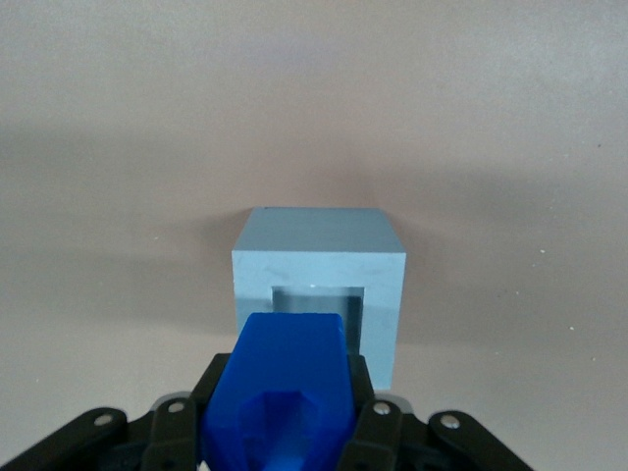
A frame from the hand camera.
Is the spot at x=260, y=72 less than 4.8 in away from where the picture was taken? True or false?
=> false
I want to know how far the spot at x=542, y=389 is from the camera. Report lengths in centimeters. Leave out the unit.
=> 33.0
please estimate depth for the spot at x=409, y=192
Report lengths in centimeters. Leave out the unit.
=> 26.3
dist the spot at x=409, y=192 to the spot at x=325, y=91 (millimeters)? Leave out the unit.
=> 89
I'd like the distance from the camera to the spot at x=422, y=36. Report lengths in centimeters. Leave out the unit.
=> 22.8
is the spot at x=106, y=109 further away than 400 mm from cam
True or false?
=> false
